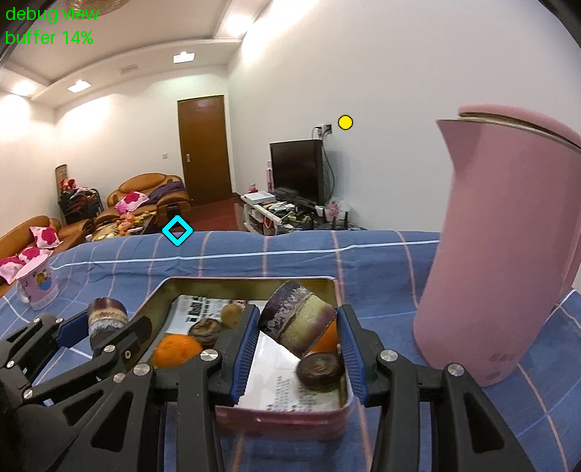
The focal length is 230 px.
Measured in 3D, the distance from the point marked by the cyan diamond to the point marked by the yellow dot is 261 cm.
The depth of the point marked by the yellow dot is 132 cm.
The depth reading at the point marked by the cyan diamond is 298 cm.
